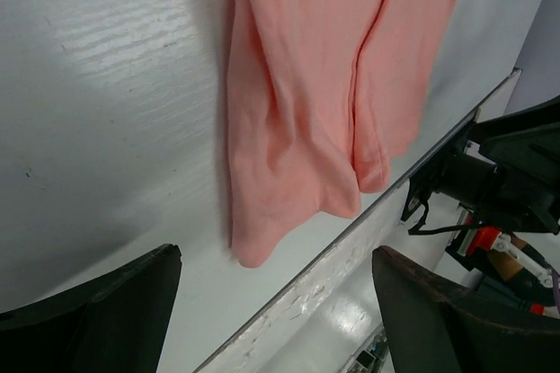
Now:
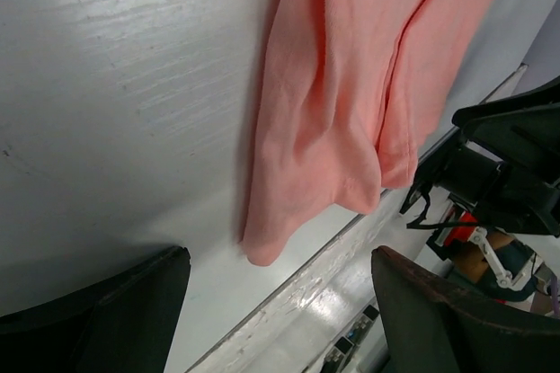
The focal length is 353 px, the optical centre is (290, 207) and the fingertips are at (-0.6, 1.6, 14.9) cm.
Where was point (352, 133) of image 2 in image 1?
[317, 145]
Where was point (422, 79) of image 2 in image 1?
[389, 93]
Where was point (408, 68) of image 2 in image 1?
[369, 85]
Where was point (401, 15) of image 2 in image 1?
[350, 43]
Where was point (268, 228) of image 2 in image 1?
[250, 232]
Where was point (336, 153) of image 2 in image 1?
[310, 164]
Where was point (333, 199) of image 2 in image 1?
[318, 207]
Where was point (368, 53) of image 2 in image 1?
[319, 78]
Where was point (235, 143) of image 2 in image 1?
[212, 160]
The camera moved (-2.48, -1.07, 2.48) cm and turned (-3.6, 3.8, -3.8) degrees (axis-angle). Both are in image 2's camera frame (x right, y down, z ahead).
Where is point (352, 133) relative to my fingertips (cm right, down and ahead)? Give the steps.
In image 1: (317, 145)
Lens distortion: small
Corrected for the turn = (317, 145) rotated by (3.6, -3.8, 3.8) degrees = (299, 123)
Shift in x = 299 - 352 = -53 px
Pixels from centre = 299 - 290 = 9 px
Depth = (focal length × move right - pixels from centre × move ahead) / shift = (353 × (-2.48) - 9 × 2.48) / (-53) = (-875.44 - 22.32) / (-53) = -897.76 / (-53) = 16.9 cm
Right of the camera = (x - centre x) × depth / focal length = (352 - 290) × 16.9 / 353 = 3.0 cm
Down from the camera = (y - centre y) × depth / focal length = (133 - 207) × 16.9 / 353 = -3.5 cm
Offset = (right, down, depth) - fingertips = (3.0, -3.5, 16.9) - (-0.6, 1.6, 14.9) = (3.6, -5.1, 2.0) cm
Between the fingers? no
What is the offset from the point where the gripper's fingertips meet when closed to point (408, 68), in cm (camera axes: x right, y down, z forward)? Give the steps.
In image 1: (369, 85)
Lens distortion: small
Corrected for the turn = (369, 85) rotated by (3.6, -3.8, 3.8) degrees = (355, 66)
Shift in x = 355 - 408 = -53 px
Pixels from centre = 355 - 290 = 65 px
Depth = (focal length × move right - pixels from centre × move ahead) / shift = (353 × (-2.48) - 65 × 2.48) / (-53) = (-875.44 - 161.2) / (-53) = -1036.64 / (-53) = 19.6 cm
Right of the camera = (x - centre x) × depth / focal length = (408 - 290) × 19.6 / 353 = 6.6 cm
Down from the camera = (y - centre y) × depth / focal length = (68 - 207) × 19.6 / 353 = -7.7 cm
Offset = (right, down, depth) - fingertips = (6.6, -7.7, 19.6) - (-0.6, 1.6, 14.9) = (7.2, -9.3, 4.7) cm
Between the fingers? no
